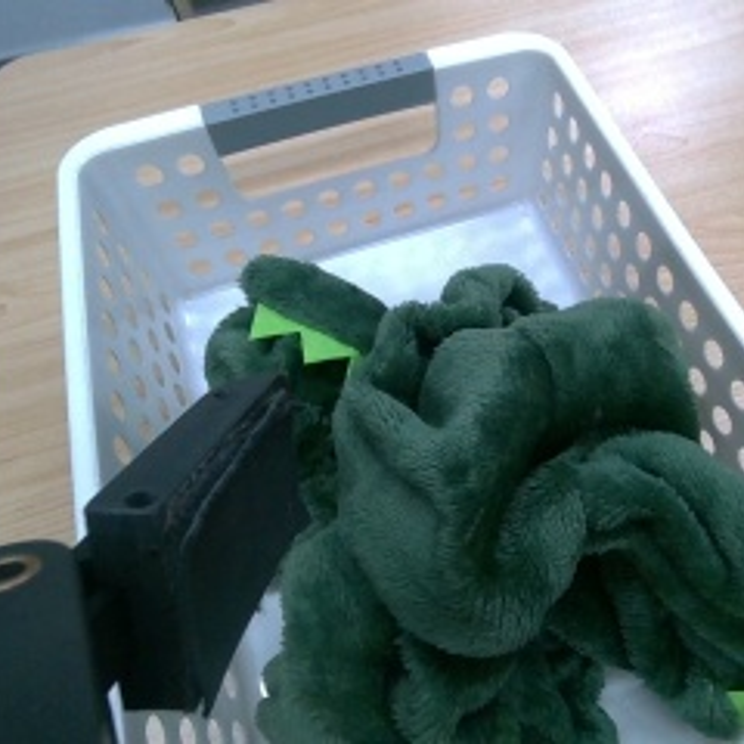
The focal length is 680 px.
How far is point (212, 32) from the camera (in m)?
0.367
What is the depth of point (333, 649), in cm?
15.7
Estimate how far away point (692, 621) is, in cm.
16.6
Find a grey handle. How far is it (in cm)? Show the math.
Position in the image: (255, 119)
Opposite edges: (210, 131), (432, 75)
Size in the image = √((432 − 210)² + (131 − 75)²) = 229 px
Physical size ≈ 7.7 cm
Depth = focal length × physical size ÷ size in the image = 680 × 7.7 ÷ 229 = 22.9 cm
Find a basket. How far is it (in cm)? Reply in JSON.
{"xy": [522, 193], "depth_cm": 28.8}
